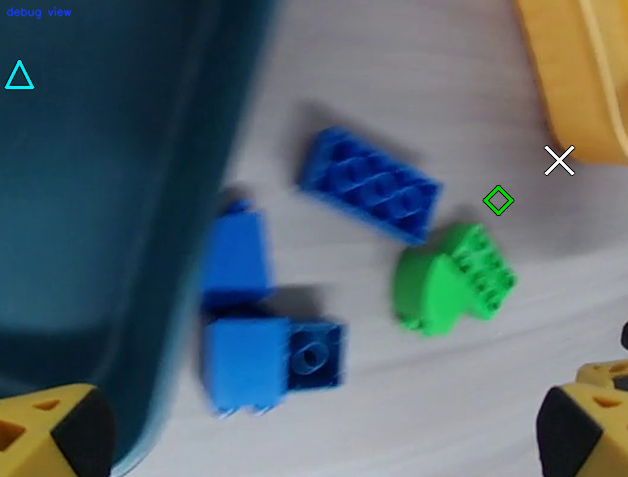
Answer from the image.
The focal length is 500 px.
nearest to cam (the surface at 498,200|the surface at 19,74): the surface at 19,74
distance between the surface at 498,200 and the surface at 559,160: 7.0 centimeters
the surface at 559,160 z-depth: 31.4 centimeters
